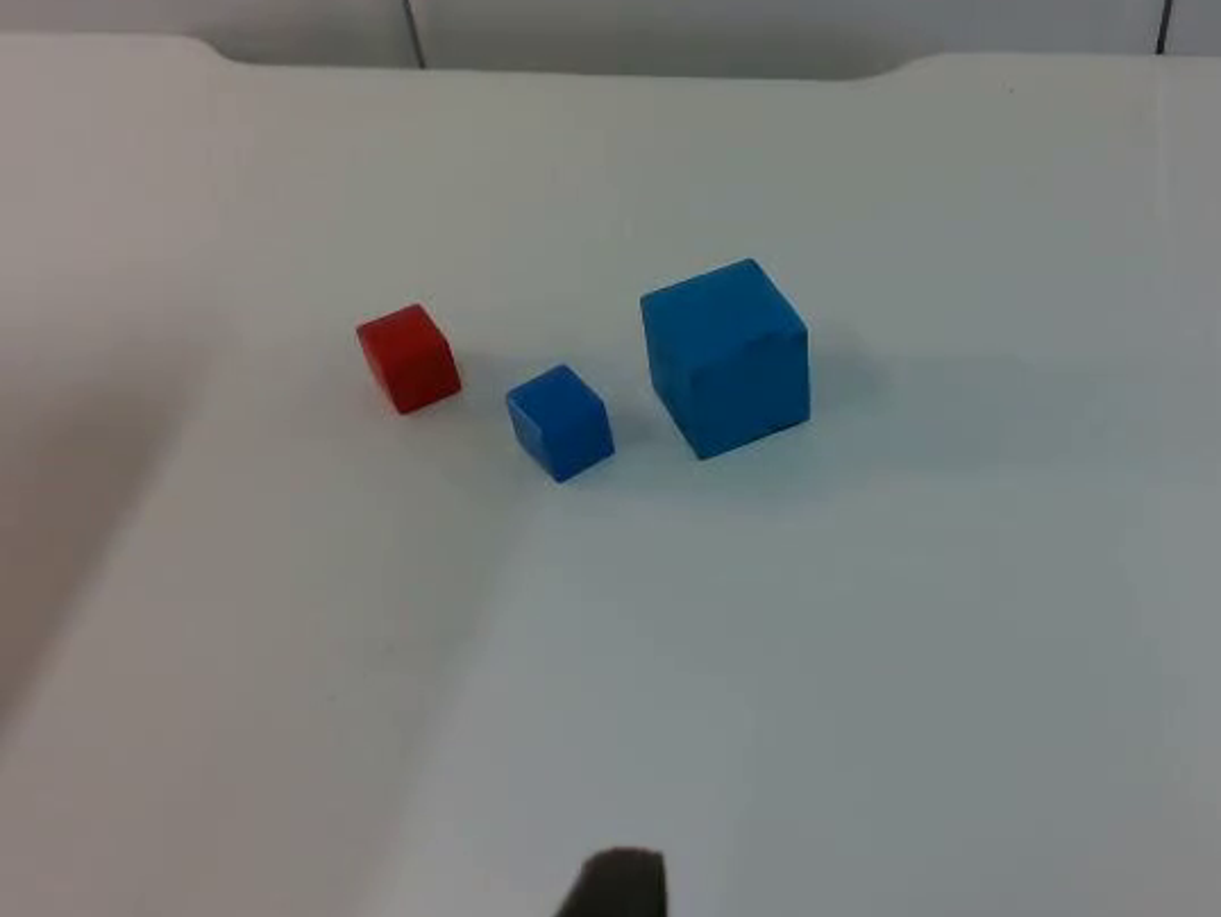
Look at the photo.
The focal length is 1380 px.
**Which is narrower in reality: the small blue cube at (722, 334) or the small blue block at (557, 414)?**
The small blue block.

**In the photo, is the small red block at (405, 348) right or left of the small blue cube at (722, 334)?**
Left.

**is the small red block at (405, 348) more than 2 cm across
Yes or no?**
Yes.

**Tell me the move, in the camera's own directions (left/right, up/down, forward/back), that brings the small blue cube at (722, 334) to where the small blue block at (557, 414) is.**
Left 6.3 cm; down 2.9 cm; forward 1.0 cm.

